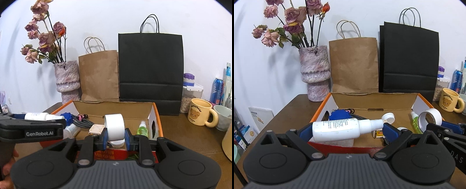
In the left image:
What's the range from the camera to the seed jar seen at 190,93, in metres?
0.368
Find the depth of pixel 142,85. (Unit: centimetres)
40.3
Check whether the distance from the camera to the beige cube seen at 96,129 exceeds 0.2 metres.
Yes.
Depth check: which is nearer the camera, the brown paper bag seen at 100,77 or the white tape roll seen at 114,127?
white tape roll
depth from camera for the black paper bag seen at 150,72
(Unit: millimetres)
377
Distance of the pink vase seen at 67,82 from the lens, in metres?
0.473
